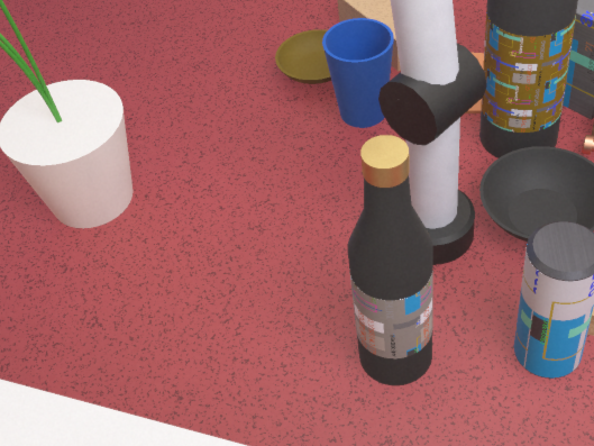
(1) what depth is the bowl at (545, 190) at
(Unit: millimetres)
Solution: 812 millimetres
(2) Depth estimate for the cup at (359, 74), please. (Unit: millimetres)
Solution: 839 millimetres
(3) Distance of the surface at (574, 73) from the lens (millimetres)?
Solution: 851 millimetres
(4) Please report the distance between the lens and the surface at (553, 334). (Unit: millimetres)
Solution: 639 millimetres
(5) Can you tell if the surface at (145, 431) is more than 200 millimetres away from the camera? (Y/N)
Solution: Y
